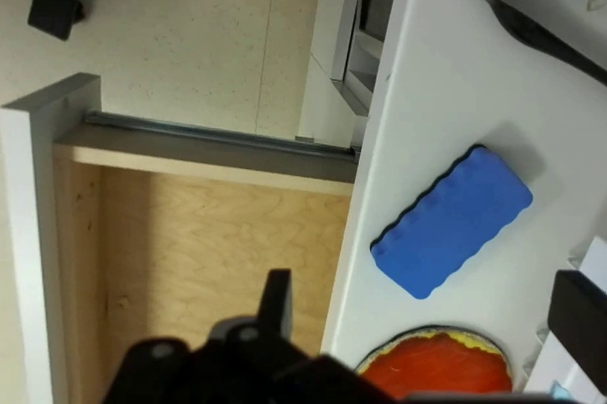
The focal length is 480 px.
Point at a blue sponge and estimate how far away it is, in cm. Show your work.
Pixel: (476, 198)
Edges: (389, 277), (508, 167)
Size in pixels = √((508 − 389)² + (277 − 167)²) = 162 px
Physical size ≈ 10.2 cm
Distance = focal length × physical size / size in pixels = 480 × 10.2 / 162 = 30.2 cm
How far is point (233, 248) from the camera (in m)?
0.51
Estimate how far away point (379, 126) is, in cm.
30.5
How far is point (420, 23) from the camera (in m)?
0.28
